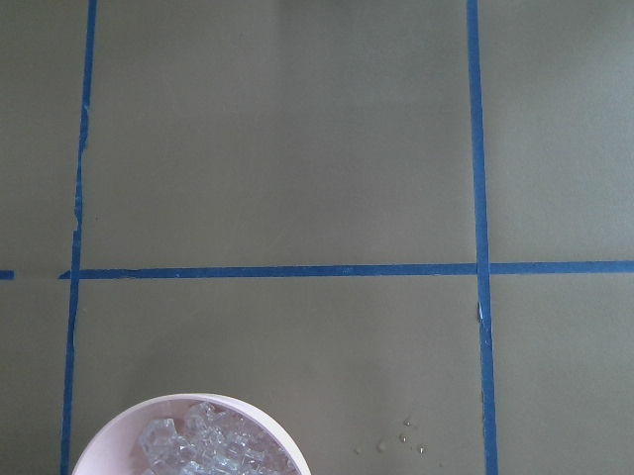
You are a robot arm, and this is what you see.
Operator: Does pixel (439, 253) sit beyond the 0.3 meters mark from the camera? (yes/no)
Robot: yes
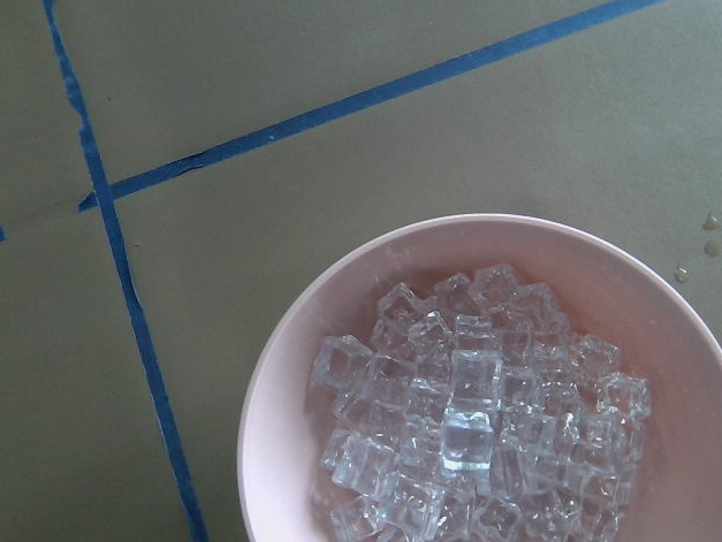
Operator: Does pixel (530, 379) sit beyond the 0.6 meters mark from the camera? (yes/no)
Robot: no
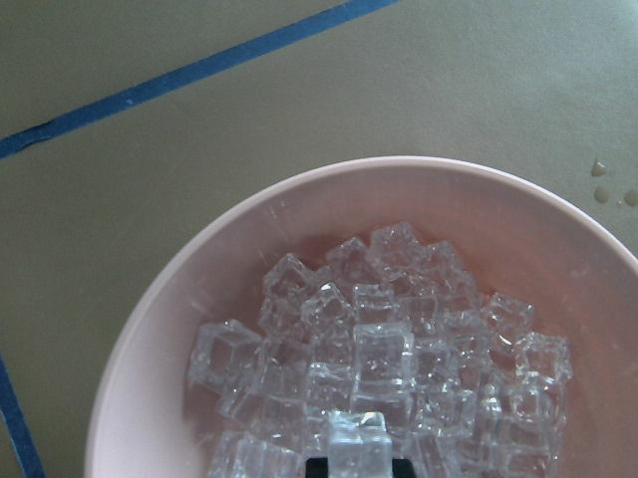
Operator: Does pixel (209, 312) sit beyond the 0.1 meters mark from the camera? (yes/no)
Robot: yes
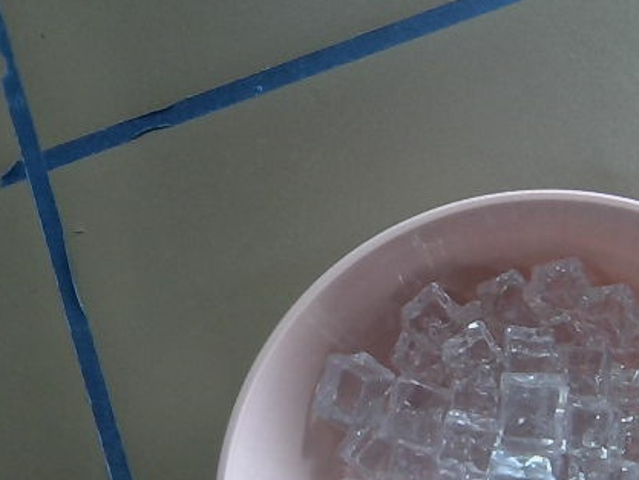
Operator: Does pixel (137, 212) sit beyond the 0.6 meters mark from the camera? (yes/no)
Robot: no
